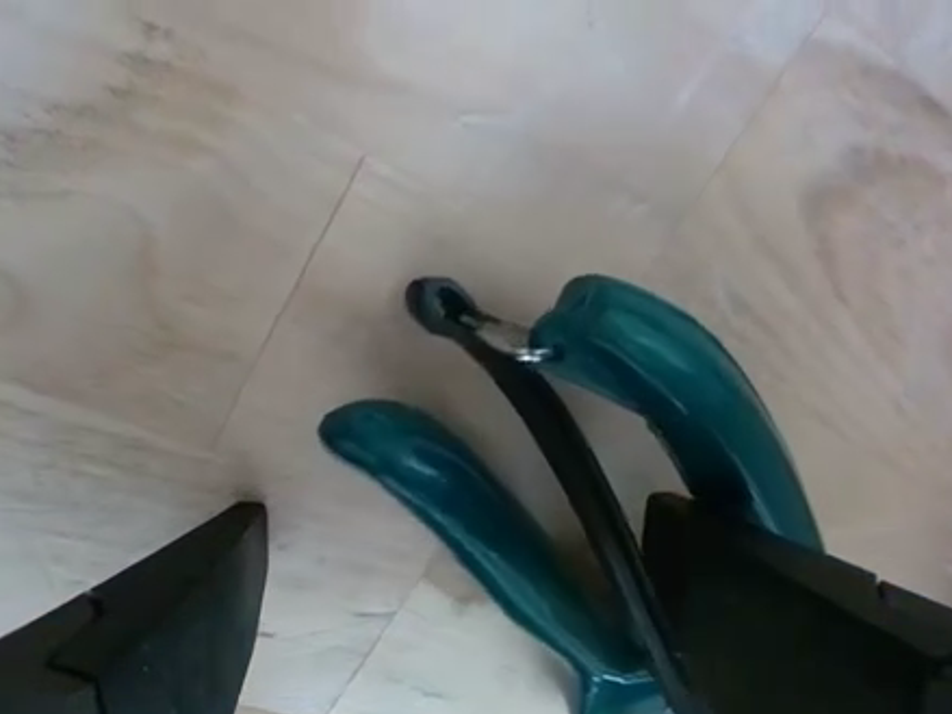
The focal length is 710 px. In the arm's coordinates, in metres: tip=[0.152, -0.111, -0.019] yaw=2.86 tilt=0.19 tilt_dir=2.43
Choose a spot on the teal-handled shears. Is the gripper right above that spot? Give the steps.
Teal-handled shears: pixel (595, 478)
Going straight down, the gripper lands at: (447, 520)
Gap right in the picture ≈ 0.017 m
Gap up in the picture ≈ 0.014 m
Picture right, in the arm's axes = (cos(yaw), sin(yaw)) = (cos(2.86), sin(2.86)) = (-0.961, 0.278)
Picture up, in the arm's axes = (-sin(yaw), cos(yaw)) = (-0.278, -0.961)
Move = gap right × picture right + gap up × picture up = 0.017 × (-0.961, 0.278) + 0.014 × (-0.278, -0.961) = (-0.020, -0.009) m
Goal = tip + move = (0.152, -0.111) + (-0.020, -0.009) = (0.132, -0.120) m
Distance to move = √((-0.020)² + (-0.009)²) = 0.022 m
Lined up (within 0.02 m)? 0.022 ≥ 0.02, so no
